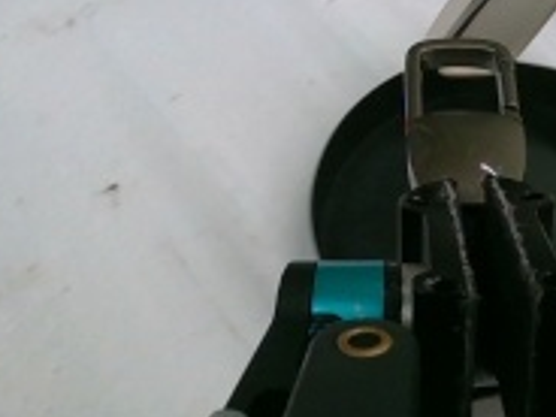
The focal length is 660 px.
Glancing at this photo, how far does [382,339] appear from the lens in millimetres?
70

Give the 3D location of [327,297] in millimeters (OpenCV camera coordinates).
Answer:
(7, 12, 85)

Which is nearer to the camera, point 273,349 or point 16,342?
point 273,349

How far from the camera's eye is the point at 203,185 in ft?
1.060

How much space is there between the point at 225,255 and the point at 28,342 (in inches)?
3.48

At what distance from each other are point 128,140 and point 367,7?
0.145m

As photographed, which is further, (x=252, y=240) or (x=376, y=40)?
(x=376, y=40)

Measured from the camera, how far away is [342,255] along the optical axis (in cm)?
29.2

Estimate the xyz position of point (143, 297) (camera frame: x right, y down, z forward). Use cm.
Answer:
(-5.6, 3.9, 30.1)

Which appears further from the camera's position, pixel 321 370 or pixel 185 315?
pixel 185 315

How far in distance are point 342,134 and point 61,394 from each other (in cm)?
16.0

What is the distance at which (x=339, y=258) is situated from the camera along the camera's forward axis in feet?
0.954

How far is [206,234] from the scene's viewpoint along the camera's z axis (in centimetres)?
31.1

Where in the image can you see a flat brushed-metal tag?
[460, 128]

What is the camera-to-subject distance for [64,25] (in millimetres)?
387

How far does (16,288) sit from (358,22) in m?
0.212

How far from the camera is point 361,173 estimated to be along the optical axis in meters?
0.308

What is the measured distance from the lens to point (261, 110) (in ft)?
1.111
